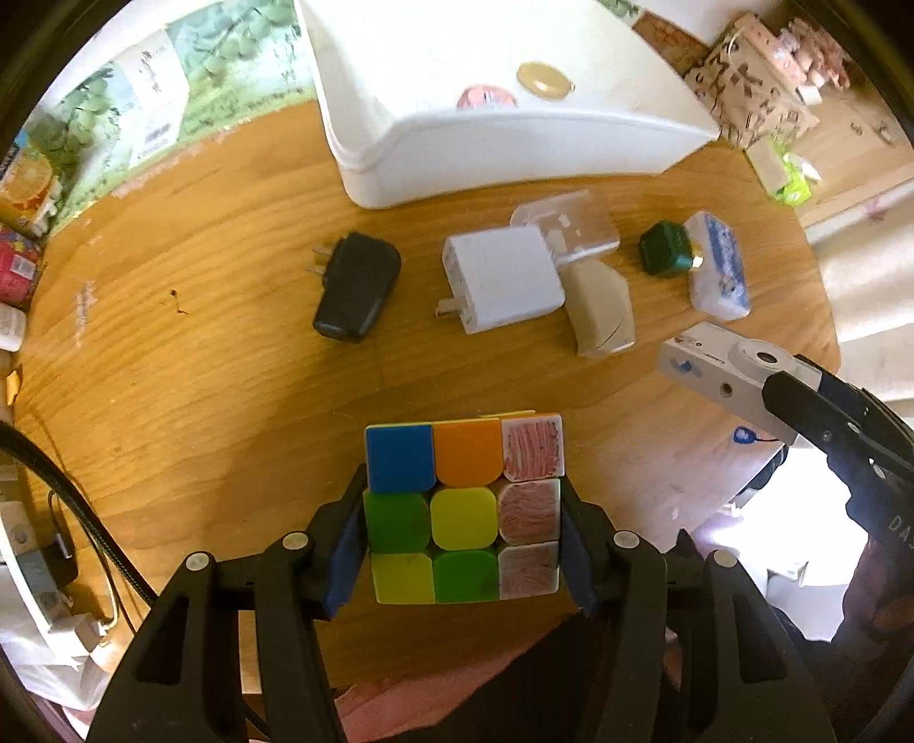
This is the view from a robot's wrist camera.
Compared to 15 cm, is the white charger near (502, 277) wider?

No

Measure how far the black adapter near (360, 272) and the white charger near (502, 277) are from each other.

7.6 cm

